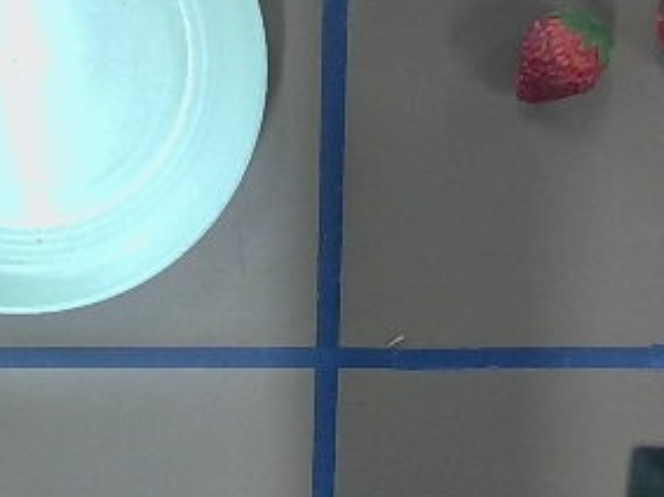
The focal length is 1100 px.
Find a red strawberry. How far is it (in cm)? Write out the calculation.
Position in the image: (564, 50)
Opposite edges: (564, 10), (564, 97)
Span in the image = 97 - 10 = 87 px
Real span ≈ 3.2 cm
Depth = focal length · real span / span in the image = 1100 · 3.2 / 87 = 40.5 cm
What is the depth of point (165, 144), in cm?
43.5
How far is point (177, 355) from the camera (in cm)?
47.6
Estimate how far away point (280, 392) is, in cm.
48.0
